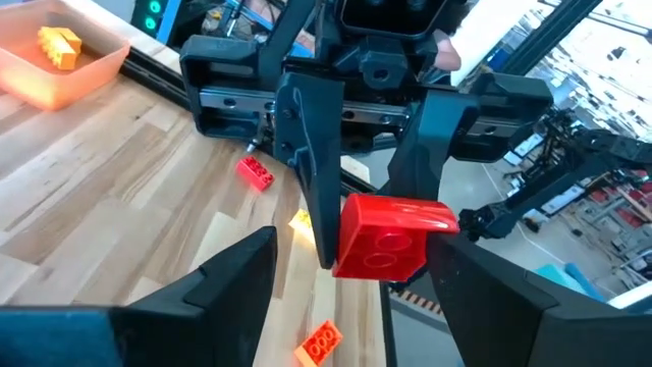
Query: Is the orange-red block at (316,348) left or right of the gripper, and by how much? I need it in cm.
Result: The TCP must translate sideways to align with the orange-red block at (316,348), by 2.6 cm left.
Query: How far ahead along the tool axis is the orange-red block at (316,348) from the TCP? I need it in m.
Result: Ignoring sideways offset, the orange-red block at (316,348) is ahead of the fingertips along the gripper's axis by 0.224 m.
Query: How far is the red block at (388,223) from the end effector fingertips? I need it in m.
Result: Right now, the red block at (388,223) is 0.012 m from the gripper tips.
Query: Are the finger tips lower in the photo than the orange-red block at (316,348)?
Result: No.
